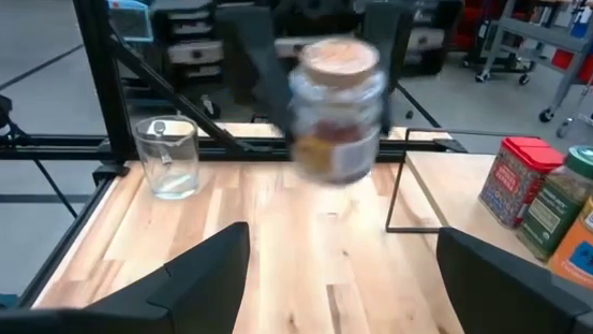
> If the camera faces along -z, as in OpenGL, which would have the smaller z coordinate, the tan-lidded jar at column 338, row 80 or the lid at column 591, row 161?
The lid
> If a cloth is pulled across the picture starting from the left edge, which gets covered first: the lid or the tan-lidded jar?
The tan-lidded jar
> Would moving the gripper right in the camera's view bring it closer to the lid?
Yes
